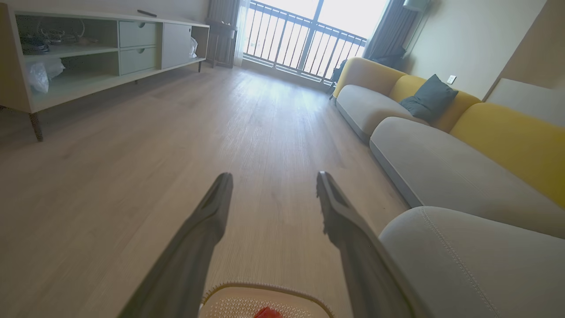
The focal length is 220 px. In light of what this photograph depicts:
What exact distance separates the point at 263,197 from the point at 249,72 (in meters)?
2.61

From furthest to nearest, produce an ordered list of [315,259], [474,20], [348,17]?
[348,17] > [474,20] > [315,259]

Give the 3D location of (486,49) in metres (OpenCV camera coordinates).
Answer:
(1.836, -0.921, 1.830)

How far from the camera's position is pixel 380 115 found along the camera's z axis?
5.824ft

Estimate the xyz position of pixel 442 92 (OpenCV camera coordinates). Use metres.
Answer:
(1.319, -0.494, 1.733)

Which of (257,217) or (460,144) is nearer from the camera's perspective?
(257,217)

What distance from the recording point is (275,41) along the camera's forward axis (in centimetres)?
333.2

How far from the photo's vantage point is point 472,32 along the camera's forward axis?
2019 mm

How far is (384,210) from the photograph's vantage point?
113.8 cm

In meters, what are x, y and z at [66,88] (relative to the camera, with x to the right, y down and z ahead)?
(-0.935, -0.279, 0.905)

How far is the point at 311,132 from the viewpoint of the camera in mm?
1800

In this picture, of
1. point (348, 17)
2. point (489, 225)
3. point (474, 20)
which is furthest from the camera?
point (348, 17)

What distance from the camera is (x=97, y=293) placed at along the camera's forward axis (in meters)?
0.50

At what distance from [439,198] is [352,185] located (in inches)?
16.71

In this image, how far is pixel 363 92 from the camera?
7.342 feet

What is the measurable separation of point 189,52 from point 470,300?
2242 millimetres

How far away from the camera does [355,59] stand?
263.1cm

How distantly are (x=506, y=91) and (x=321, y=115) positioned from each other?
1503 millimetres

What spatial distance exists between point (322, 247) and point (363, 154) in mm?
1091

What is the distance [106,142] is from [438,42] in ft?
10.72

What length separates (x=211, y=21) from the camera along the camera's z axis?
2.60 m

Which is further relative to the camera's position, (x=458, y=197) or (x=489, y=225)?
(x=458, y=197)

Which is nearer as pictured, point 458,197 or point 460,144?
point 458,197
